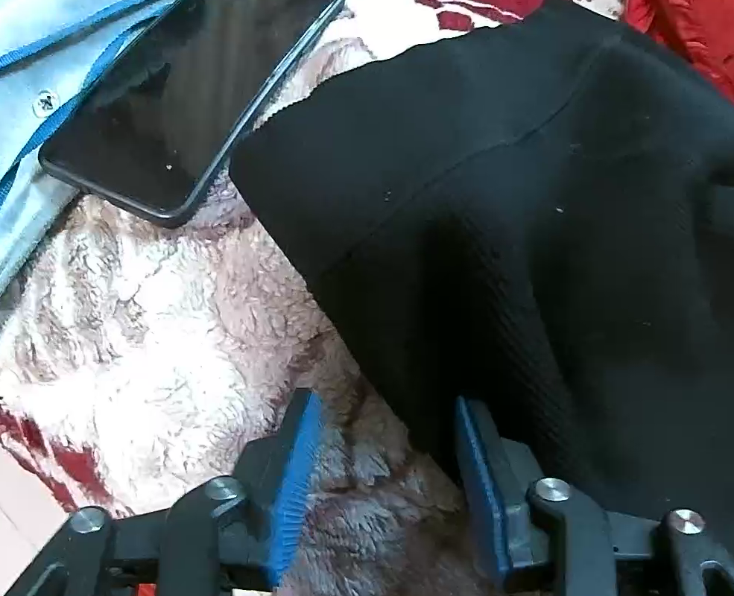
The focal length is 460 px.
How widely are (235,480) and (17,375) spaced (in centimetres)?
13.8

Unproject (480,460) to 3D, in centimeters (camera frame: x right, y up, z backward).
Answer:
(2.3, -3.4, -8.9)

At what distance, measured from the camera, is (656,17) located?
11.53 inches

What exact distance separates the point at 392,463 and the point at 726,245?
0.13 m

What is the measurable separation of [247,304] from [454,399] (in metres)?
0.07

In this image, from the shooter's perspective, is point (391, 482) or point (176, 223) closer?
point (391, 482)

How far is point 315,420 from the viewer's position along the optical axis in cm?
11.3

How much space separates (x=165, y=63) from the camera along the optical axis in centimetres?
16.9

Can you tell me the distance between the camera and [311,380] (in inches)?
5.42

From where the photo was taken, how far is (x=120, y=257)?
14.9 centimetres

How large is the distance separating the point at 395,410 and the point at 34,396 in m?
0.14

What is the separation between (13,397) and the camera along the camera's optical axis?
0.15 metres

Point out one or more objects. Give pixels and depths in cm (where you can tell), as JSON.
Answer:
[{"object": "bed blanket", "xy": [151, 346], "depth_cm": 14.1}, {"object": "phone", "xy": [196, 83], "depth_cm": 16.9}, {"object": "black pants", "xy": [577, 255]}]

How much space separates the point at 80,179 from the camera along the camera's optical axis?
0.480 ft

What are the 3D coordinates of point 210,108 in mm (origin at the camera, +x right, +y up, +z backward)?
(-63, 76, -166)

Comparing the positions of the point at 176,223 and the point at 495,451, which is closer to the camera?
the point at 495,451

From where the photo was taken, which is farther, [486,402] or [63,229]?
[63,229]

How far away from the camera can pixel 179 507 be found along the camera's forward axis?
0.07m
